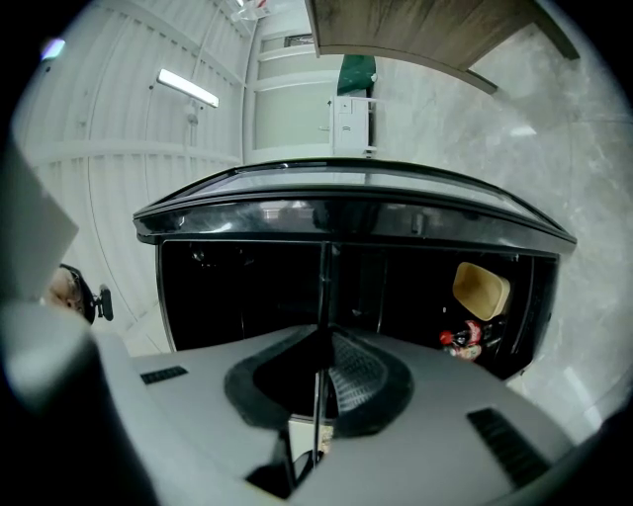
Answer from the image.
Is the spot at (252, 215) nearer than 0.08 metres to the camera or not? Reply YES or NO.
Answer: NO.
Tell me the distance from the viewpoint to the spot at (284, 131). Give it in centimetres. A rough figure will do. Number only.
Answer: 258
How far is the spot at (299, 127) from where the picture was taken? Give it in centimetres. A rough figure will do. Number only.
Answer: 252
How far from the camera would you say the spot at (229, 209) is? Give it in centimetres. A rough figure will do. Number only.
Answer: 12
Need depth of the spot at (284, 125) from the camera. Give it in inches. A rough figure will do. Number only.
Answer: 99
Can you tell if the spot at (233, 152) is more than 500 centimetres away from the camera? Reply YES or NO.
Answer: NO.
